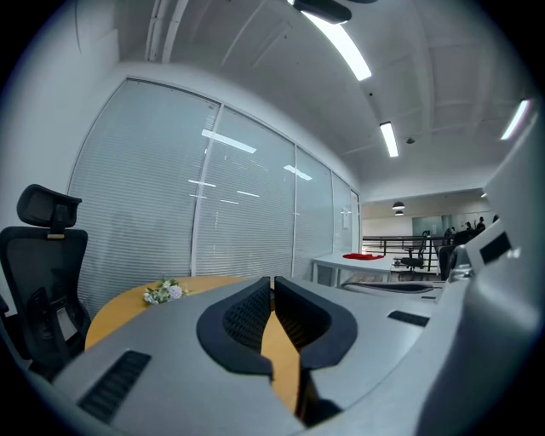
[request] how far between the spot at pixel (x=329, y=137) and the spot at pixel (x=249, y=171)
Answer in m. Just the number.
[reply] 2.501
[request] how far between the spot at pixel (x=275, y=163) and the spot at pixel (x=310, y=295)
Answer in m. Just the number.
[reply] 1.495
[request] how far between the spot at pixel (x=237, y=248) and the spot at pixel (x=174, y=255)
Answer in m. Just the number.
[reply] 0.487
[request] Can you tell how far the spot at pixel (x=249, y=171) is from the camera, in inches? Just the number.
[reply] 46.8
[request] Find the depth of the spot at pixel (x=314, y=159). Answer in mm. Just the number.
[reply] 1967
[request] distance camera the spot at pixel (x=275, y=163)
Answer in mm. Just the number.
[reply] 1408
